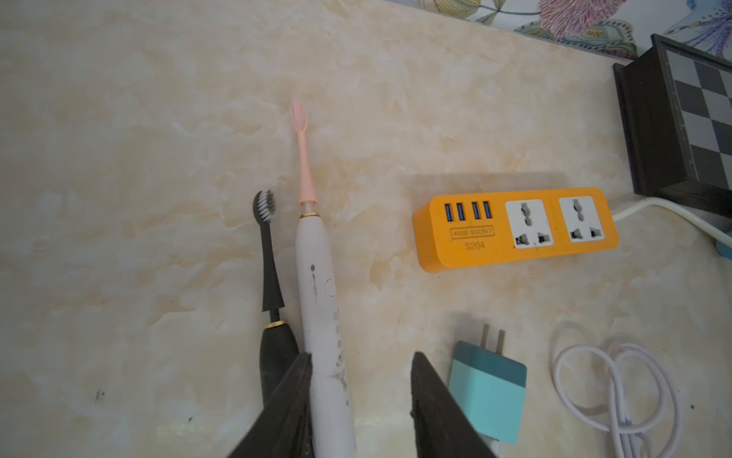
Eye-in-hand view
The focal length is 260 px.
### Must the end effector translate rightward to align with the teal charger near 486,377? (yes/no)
yes

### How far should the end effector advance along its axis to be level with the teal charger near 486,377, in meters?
around 0.038 m

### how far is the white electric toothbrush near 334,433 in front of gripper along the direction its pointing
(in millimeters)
around 13 mm

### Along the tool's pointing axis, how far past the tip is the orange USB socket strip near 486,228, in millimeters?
around 97 mm

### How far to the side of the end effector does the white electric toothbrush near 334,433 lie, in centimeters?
1.5 cm left

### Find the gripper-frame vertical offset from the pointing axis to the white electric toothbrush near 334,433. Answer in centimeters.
6.8 cm down

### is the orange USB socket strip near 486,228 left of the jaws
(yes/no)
no

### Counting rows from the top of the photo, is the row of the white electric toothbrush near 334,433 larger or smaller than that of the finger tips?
larger

